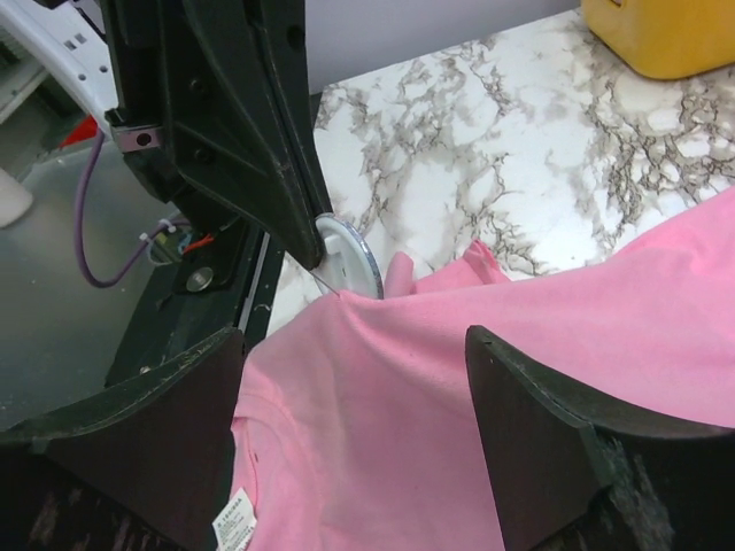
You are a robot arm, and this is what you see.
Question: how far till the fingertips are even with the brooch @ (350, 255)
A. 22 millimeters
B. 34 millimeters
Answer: A

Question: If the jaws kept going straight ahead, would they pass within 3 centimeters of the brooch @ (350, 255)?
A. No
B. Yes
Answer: B

